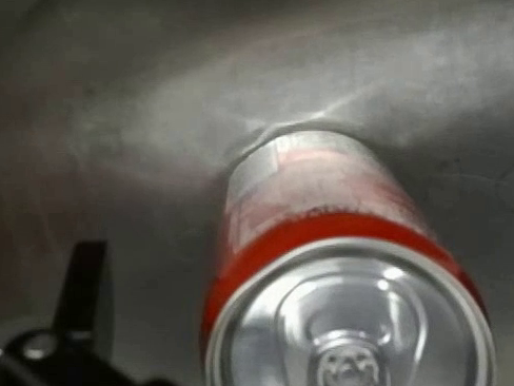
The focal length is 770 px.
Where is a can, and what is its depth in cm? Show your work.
Pixel: (347, 326)
Edge pixels: (208, 294), (465, 273)
Size in the image = √((465 - 208)² + (294 - 273)²) = 258 px
Actual size ≈ 4.8 cm
Depth = focal length × actual size / size in the image = 770 × 4.8 / 258 = 14.3 cm
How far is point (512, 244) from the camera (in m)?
0.243
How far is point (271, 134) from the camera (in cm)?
24.0
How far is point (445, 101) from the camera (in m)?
0.233
